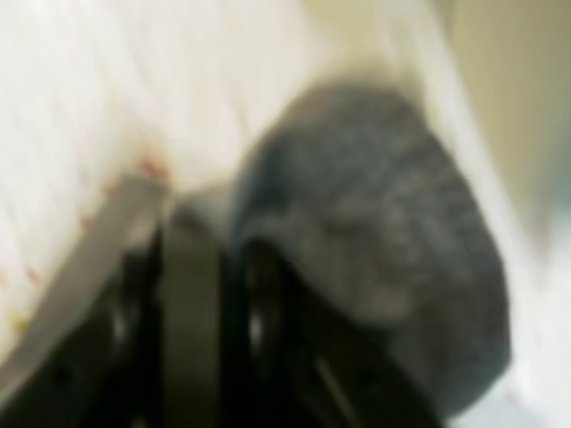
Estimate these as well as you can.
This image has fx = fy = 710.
What's the range from the camera to point <311, 19>? Round it. Spell it out.
forty centimetres
Distance between point <471, 41> and point <186, 388> please
Round it. Spell it out.
thirty-three centimetres
In this picture, how far from the camera is point <25, 227>? Round it. Spell it out.
thirty-seven centimetres
How far does point <471, 41> lie from the point of view of this shot? Round it. Spell it out.
thirty-nine centimetres
Give me the range from the camera to point <186, 388>. Round it. Spell it out.
nine centimetres
How far into the scene is point <30, 44>, counting from the camera? Round it. Spell it out.
forty centimetres
